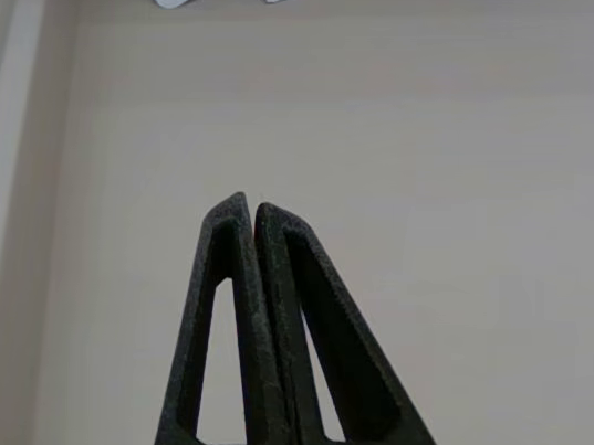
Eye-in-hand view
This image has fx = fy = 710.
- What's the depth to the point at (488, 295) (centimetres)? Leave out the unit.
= 31.1
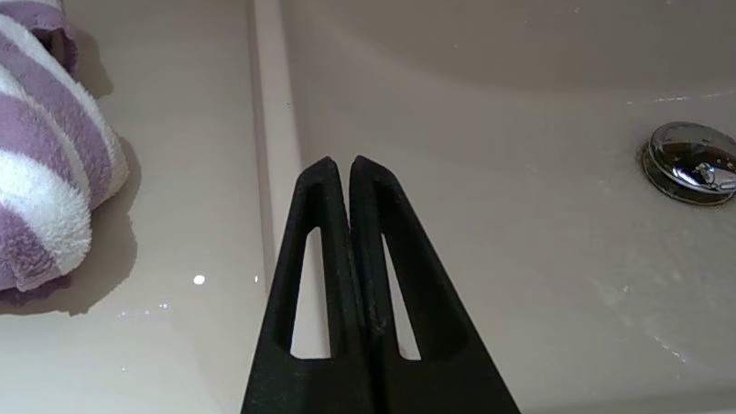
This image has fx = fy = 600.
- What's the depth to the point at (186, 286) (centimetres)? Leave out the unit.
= 28.6
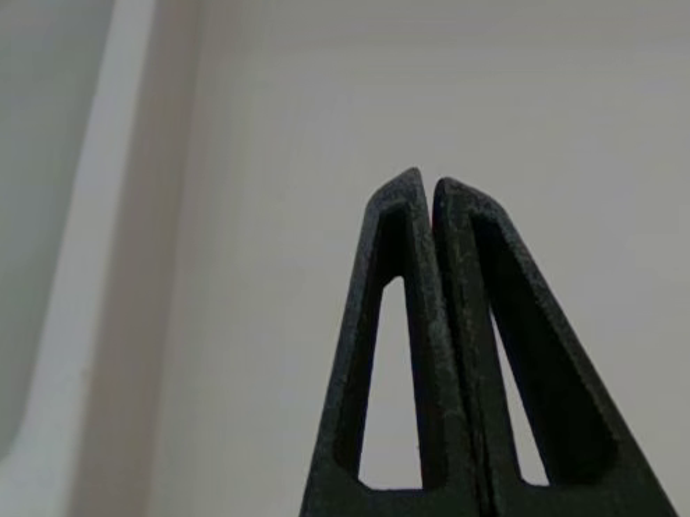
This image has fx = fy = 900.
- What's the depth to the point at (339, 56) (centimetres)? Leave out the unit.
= 36.9
